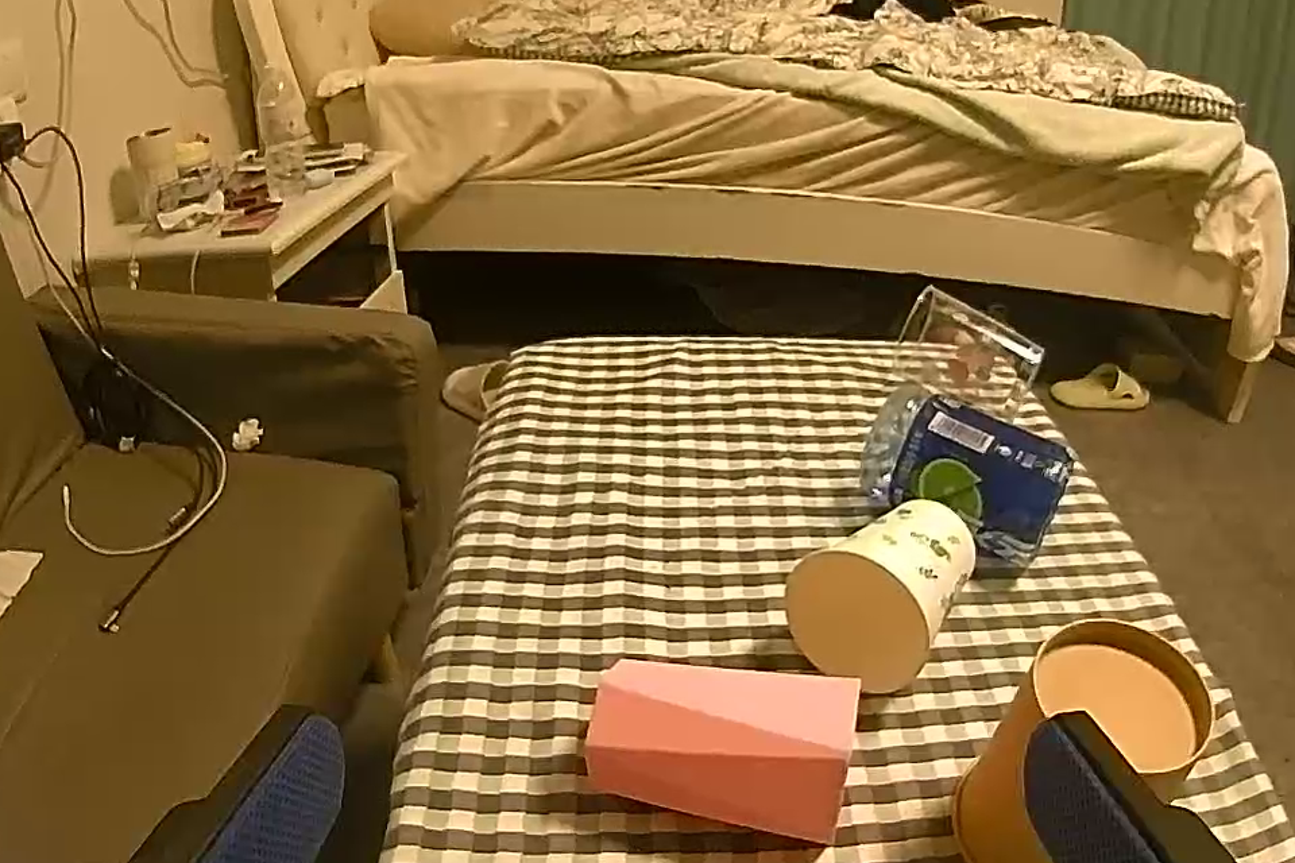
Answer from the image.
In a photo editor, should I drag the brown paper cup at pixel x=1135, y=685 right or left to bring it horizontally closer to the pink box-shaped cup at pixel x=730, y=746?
left

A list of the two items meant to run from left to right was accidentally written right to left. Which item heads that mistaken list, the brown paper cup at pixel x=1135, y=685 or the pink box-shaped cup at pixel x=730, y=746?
the brown paper cup

